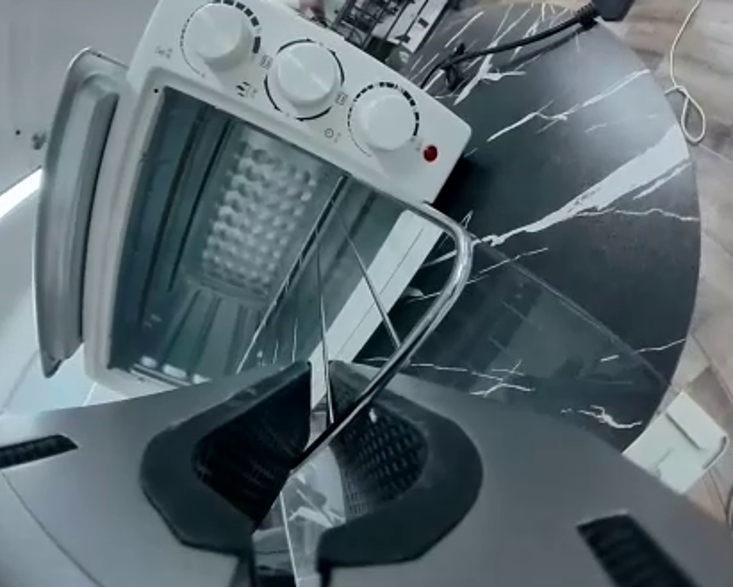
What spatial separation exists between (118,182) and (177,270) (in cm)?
28.0

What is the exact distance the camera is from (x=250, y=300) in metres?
0.48

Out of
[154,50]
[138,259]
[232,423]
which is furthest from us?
[138,259]

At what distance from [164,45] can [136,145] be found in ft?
0.24

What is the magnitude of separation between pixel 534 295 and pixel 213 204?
435 mm

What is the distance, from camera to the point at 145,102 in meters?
0.11

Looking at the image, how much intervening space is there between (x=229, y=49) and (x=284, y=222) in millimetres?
337

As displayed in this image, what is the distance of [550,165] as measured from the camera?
0.482 ft

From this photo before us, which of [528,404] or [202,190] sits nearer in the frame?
[528,404]

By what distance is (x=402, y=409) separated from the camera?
7.9cm

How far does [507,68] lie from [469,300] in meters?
0.22

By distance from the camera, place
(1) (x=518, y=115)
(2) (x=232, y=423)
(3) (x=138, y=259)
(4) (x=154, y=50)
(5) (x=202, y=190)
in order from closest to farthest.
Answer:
(2) (x=232, y=423) → (4) (x=154, y=50) → (1) (x=518, y=115) → (3) (x=138, y=259) → (5) (x=202, y=190)

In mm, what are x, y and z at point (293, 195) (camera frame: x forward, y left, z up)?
(407, 118, 159)

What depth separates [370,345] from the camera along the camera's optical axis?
25.4 centimetres

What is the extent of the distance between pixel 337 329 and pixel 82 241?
23.8 cm

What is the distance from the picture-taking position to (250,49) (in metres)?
0.11

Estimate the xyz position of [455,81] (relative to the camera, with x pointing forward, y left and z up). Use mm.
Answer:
(254, -116, 241)

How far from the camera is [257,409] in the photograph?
77 millimetres

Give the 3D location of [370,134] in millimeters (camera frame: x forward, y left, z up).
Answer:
(149, -5, 98)

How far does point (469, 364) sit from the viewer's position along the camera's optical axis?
0.17 meters

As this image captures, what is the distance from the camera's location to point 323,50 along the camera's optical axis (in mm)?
114

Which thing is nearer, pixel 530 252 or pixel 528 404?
pixel 528 404

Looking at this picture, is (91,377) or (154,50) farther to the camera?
(91,377)
